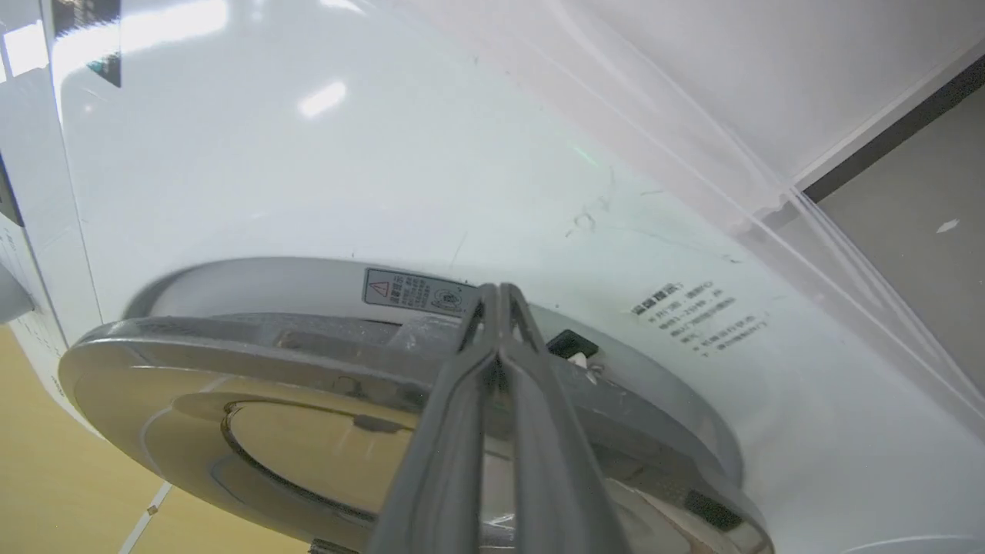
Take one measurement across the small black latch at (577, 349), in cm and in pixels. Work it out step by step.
Actual span ≈ 1.8 cm
Edge pixels: (553, 338), (591, 356)
Span in pixels = √((591 - 553)² + (356 - 338)²) = 42 px
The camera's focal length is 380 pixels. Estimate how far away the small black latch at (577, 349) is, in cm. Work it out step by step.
Depth = focal length × actual span / span in pixels = 380 × 1.8 / 42 = 16.3 cm
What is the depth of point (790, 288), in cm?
12.5
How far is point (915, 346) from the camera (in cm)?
15.4
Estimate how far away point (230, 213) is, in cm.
14.5
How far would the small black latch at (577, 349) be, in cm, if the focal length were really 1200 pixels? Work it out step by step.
Depth = focal length × actual span / span in pixels = 1200 × 1.8 / 42 = 51.4 cm
